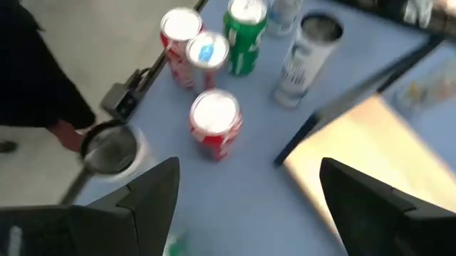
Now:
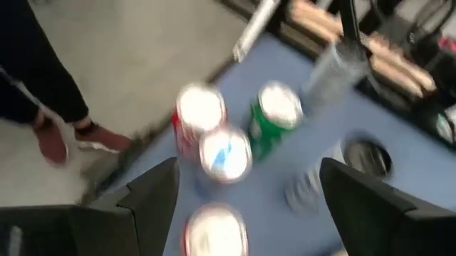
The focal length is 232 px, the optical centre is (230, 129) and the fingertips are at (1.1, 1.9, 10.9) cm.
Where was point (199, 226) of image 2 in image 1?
[198, 106]
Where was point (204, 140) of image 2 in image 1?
[189, 45]
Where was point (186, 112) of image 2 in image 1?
[170, 29]
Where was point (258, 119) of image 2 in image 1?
[233, 27]
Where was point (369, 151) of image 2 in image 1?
[319, 22]
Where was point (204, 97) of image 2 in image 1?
[183, 15]
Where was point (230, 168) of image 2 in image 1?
[213, 58]
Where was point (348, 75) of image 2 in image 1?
out of view
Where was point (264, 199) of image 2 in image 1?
[256, 100]
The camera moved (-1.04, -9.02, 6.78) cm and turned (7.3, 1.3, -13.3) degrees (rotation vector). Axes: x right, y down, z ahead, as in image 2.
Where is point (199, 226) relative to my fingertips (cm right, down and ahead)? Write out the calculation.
Same point in image 1: (198, 106)
Lens distortion: small
Corrected for the turn = (198, 106) rotated by (-7.3, -1.3, 13.3) degrees = (196, 128)
Shift in y = 128 − 226 = -98 px
Pixels from centre = 128 − 129 = -1 px
Depth = (focal length × move down − pixels from centre × move ahead) ÷ shift = (232 × (-9.02) − (-1) × 6.78) ÷ (-98) = (-2092.64 − (-6.78)) ÷ (-98) = -2085.86 ÷ (-98) = 21.3 cm
Right of the camera ≈ -2.9 cm
Down from the camera ≈ 9.0 cm
Offset = (right, down, depth) − fingertips = (-2.9, 9.0, 21.3) − (1.1, 1.9, 10.9) = (-4.0, 7.1, 10.4) cm
Between the fingers? no
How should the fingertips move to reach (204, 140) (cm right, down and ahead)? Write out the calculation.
Same point in image 1: (189, 45)
Lens distortion: small
Corrected for the turn = (189, 45) rotated by (-7.3, -1.3, 13.3) degrees = (202, 69)
Shift in y = 69 − 140 = -71 px
Pixels from centre = 69 − 129 = -60 px
Depth = (focal length × move down − pixels from centre × move ahead) ÷ shift = (232 × (-9.02) − (-60) × 6.78) ÷ (-71) = (-2092.64 − (-406.8)) ÷ (-71) = -1685.84 ÷ (-71) = 23.7 cm
Right of the camera = (x − centre x) × depth ÷ focal length = (204 − 230) × 23.7 ÷ 232 = -2.7 cm
Down from the camera = (y − centre y) × depth ÷ focal length = (140 − 129) × 23.7 ÷ 232 = 1.1 cm
Offset = (right, down, depth) − fingertips = (-2.7, 1.1, 23.7) − (1.1, 1.9, 10.9) = (-3.8, -0.8, 12.8) cm
Between the fingers? no
